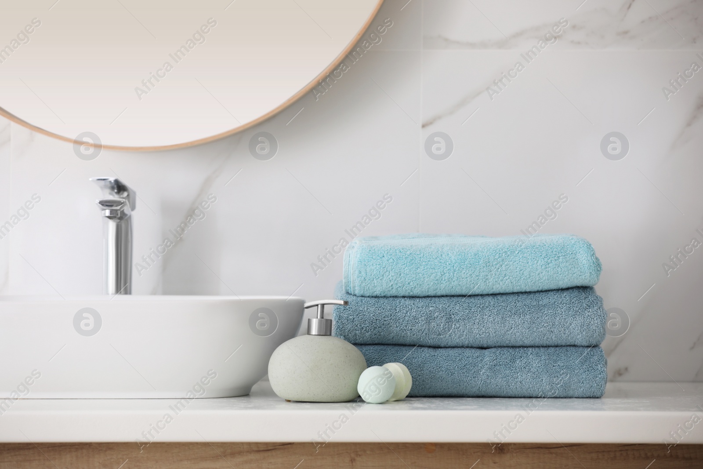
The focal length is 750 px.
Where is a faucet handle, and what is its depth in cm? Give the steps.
Pixel: (116, 190)
Opposite edges: (91, 177), (135, 200)
Size in the image = √((135 - 91)² + (200 - 177)²) = 50 px
True size ≈ 7.6 cm
Distance from the camera = focal length × true size / size in the image = 750 × 7.6 / 50 = 114.0 cm
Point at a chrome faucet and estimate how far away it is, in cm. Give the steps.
Pixel: (117, 233)
Opposite edges: (114, 177), (119, 294)
Size in the image = √((119 - 114)² + (294 - 177)²) = 117 px
True size ≈ 17.8 cm
Distance from the camera = focal length × true size / size in the image = 750 × 17.8 / 117 = 114.1 cm
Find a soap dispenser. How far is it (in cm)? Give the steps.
Pixel: (316, 363)
Opposite edges: (286, 399), (348, 302)
Size in the image = √((348 - 286)² + (399 - 302)²) = 115 px
True size ≈ 13.2 cm
Distance from the camera = focal length × true size / size in the image = 750 × 13.2 / 115 = 86.1 cm
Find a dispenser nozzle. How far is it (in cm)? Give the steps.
Pixel: (320, 320)
Opposite edges: (312, 335), (331, 299)
Size in the image = √((331 - 312)² + (335 - 299)²) = 41 px
True size ≈ 4.8 cm
Distance from the camera = focal length × true size / size in the image = 750 × 4.8 / 41 = 87.8 cm
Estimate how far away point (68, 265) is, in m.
1.214
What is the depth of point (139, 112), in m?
1.213
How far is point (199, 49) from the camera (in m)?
1.217
